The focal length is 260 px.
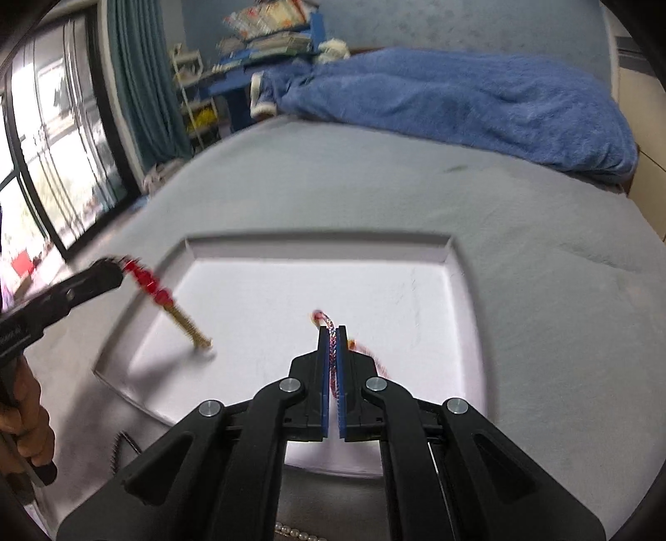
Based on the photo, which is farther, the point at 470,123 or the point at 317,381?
the point at 470,123

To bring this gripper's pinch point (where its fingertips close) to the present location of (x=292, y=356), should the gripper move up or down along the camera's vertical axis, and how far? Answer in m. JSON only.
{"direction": "down", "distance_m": 0.025}

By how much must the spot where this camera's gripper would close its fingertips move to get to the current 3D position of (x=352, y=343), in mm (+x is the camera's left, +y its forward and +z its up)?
(-15, 52, -15)

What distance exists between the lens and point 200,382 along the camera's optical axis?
16.8 centimetres

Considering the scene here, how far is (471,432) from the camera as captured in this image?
53mm

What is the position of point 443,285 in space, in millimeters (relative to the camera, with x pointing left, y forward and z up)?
(-100, 211, -11)

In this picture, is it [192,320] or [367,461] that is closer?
[367,461]

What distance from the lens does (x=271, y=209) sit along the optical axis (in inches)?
14.01

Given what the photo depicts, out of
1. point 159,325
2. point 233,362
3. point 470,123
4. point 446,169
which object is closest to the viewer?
point 233,362

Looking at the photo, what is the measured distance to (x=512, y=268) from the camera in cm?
22.2

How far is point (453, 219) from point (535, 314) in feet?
0.54

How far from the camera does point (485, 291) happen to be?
20.7 cm

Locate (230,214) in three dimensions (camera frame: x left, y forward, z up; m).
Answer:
(0.151, 0.364, 0.090)

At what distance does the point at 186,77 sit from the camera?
1.33 meters

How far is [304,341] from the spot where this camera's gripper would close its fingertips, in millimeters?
65

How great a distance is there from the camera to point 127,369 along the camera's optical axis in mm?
173

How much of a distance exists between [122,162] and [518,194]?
2319mm

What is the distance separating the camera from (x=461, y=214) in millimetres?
303

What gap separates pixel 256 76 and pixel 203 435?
106.3 centimetres

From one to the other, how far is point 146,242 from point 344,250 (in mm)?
330

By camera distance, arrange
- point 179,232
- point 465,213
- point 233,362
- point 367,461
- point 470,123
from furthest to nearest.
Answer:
point 470,123 > point 179,232 > point 465,213 > point 233,362 > point 367,461

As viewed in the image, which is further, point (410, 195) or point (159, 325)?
point (410, 195)

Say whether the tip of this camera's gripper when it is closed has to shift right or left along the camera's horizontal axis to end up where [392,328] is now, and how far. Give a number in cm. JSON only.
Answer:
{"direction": "right", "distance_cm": 4.7}

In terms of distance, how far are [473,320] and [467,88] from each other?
2.612ft

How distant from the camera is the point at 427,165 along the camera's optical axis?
1.442ft

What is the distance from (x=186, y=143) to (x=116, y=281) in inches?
83.39

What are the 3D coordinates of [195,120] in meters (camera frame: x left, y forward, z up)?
(1.104, 1.618, 1.258)
